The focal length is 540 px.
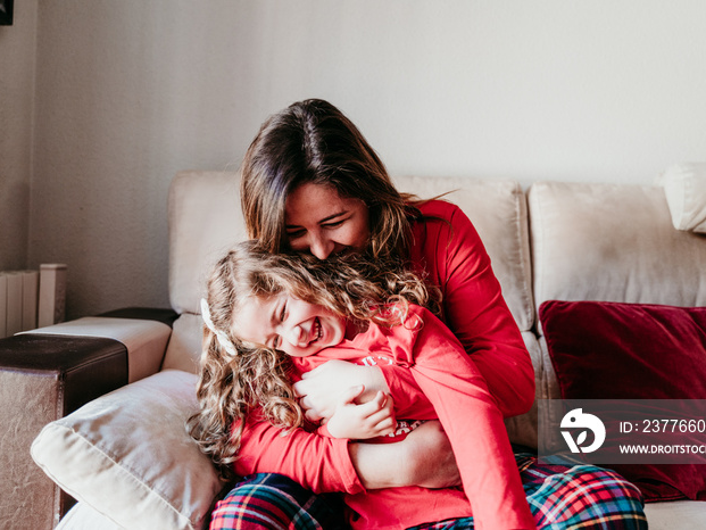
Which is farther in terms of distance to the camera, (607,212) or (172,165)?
(172,165)

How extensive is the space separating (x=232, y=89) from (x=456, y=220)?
1.09 meters

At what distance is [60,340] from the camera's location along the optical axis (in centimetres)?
126

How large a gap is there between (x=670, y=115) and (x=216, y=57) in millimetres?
1596

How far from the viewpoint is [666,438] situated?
1.26 m

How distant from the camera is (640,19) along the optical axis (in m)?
1.86

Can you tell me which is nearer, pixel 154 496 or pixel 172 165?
pixel 154 496

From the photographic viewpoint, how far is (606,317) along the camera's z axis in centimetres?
141

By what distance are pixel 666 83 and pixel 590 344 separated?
1081 millimetres

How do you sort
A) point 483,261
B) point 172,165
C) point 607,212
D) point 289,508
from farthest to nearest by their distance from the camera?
point 172,165, point 607,212, point 483,261, point 289,508

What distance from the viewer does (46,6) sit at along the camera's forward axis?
191cm

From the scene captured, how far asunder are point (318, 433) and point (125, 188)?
4.32 feet

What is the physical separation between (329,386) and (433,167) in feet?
3.64

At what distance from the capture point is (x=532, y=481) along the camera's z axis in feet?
3.33

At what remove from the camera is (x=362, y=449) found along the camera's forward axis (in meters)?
0.98

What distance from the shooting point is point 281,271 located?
3.32 feet

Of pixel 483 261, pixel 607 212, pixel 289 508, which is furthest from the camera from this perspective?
pixel 607 212

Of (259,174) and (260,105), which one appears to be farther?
(260,105)

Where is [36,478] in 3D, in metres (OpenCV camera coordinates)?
(-0.59, 0.40, 1.03)

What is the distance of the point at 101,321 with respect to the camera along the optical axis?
1.55 metres

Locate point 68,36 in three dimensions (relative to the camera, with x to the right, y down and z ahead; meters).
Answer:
(-0.99, -0.80, 1.91)

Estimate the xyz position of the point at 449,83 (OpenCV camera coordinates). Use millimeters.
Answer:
(337, -631, 1891)

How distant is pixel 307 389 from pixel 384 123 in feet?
3.75
